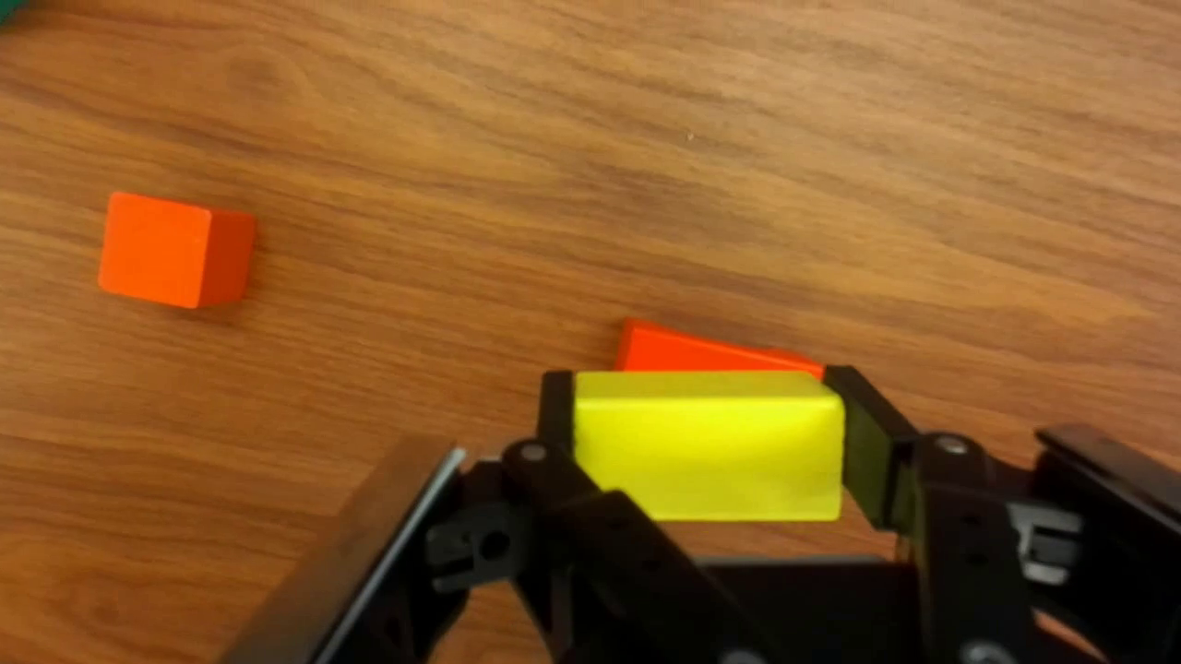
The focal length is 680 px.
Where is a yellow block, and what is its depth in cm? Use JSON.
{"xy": [711, 441], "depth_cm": 14.7}
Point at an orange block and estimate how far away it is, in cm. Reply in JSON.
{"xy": [178, 245], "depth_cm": 20.2}
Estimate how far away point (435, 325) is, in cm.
23.8
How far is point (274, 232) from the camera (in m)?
0.23
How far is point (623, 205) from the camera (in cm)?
23.4
